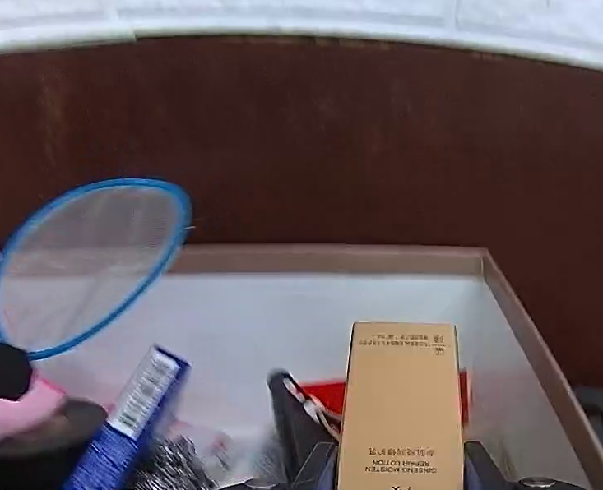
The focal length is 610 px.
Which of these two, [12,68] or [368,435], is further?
[12,68]

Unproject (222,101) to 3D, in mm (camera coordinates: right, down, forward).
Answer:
(-43, -76, 318)

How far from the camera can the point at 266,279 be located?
33.3cm

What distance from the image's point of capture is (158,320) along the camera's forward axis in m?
0.340

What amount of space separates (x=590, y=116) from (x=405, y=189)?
112 mm

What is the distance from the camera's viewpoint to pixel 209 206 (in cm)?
33.4

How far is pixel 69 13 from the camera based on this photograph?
0.335 m

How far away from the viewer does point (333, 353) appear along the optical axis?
0.345 metres

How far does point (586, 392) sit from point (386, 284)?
0.148 m

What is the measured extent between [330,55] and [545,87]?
11.6 centimetres

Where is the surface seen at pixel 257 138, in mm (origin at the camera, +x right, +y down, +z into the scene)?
(-24, -56, 323)

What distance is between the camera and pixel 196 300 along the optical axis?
1.107 ft

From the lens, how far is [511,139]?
316mm

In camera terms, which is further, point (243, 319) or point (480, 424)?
point (243, 319)

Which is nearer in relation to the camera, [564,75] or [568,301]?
[564,75]

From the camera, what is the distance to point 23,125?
1.065 feet

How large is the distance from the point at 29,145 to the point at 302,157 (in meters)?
0.158

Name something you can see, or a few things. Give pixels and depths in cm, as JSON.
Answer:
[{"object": "gold carton", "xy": [401, 450], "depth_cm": 12.5}, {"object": "storage box", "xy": [510, 307], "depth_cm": 27.4}]
